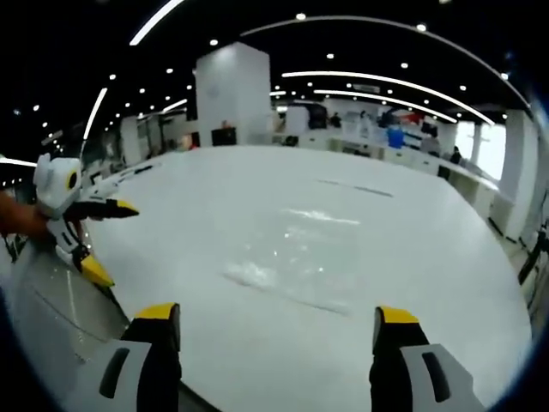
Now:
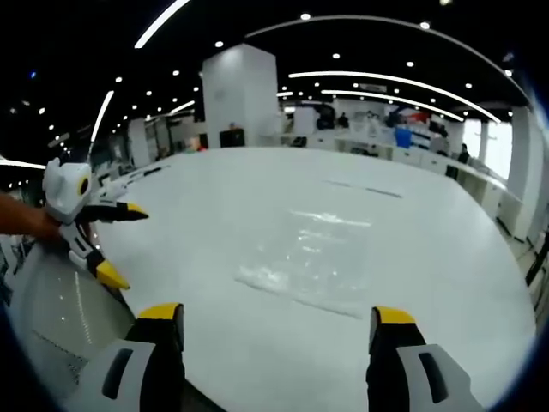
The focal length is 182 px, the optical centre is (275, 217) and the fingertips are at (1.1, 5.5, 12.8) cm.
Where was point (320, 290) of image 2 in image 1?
[309, 287]
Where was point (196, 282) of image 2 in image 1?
[186, 280]
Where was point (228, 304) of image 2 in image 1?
[217, 301]
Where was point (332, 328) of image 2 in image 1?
[321, 325]
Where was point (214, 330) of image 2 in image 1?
[205, 328]
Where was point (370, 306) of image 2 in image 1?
[373, 306]
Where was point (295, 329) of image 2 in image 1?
[284, 325]
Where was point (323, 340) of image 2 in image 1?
[313, 337]
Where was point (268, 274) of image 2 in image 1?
[257, 271]
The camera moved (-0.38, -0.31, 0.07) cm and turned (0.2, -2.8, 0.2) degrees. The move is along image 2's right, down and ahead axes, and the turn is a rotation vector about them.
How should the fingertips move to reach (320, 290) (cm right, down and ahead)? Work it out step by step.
Same point in image 1: (309, 287)
Lens distortion: small
With the camera's turn undone = (309, 287) rotated by (-0.2, 2.8, -0.2) degrees = (319, 288)
Disparity in y = 288 - 290 = -2 px, too small to triangulate
Depth by eye ~ 21.0 cm
Right of the camera ~ 5.7 cm
Down from the camera ~ 9.1 cm
Offset = (right, down, depth) - fingertips = (5.7, 9.1, 21.0) - (1.1, 5.5, 12.8) = (4.6, 3.6, 8.2) cm
If I closed now, would that point be between the fingertips? no
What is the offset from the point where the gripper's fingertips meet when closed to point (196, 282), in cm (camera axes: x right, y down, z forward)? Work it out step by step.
Same point in image 1: (186, 280)
Lens distortion: too large to triangulate
Depth by eye ~ 22.5 cm
Right of the camera ~ -10.9 cm
Down from the camera ~ 9.1 cm
Offset = (right, down, depth) - fingertips = (-10.9, 9.1, 22.5) - (1.1, 5.5, 12.8) = (-12.0, 3.6, 9.7) cm
If I closed now, would that point be between the fingertips? no
